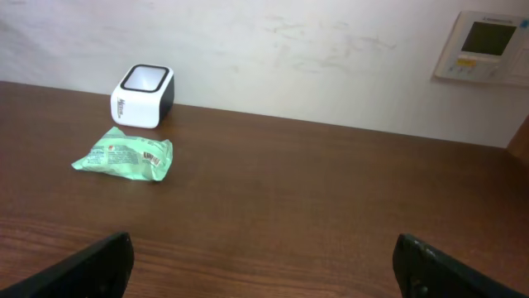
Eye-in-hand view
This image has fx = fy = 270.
Input: how much left or right till im lined up with the green packet
Round it. Spell it out.
Output: seven inches left
Input: How far forward must the end effector still travel before its fingertips draw even with the green packet? Round it. Spell it out.
Output: ten inches
